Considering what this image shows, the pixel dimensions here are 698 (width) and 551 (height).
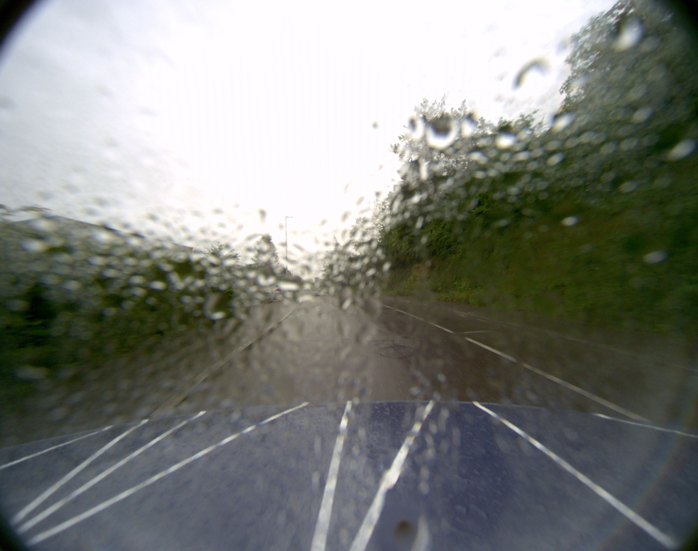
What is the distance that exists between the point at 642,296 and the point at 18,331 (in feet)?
35.7

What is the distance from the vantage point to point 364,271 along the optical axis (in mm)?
34912

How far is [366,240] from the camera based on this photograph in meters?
45.1

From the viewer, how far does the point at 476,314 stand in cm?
996

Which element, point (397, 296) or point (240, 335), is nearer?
point (240, 335)

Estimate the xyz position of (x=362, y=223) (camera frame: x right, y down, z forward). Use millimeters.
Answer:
(2498, -11682, 52438)

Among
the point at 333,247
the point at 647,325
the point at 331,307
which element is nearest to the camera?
the point at 647,325

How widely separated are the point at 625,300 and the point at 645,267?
1181 mm

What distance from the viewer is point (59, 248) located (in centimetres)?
331

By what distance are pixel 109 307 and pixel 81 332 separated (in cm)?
71

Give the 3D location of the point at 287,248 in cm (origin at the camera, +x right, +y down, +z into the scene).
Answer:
(-613, -289, 2382)

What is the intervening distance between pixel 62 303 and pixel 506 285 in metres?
12.2

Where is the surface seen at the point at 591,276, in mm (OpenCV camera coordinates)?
(6915, -45, 7039)

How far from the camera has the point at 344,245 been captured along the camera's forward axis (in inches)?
2426

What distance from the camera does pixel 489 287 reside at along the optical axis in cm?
1117

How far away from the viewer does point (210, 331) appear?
7614 millimetres

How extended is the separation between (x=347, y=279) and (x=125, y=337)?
48.6 m

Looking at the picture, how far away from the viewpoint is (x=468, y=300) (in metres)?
12.2

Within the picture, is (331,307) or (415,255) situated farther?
(415,255)

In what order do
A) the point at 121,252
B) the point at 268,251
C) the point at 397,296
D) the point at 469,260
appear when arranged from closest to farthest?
1. the point at 121,252
2. the point at 469,260
3. the point at 397,296
4. the point at 268,251

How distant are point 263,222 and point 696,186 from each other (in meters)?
26.7

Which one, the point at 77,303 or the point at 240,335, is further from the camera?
the point at 240,335

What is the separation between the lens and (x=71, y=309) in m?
3.93
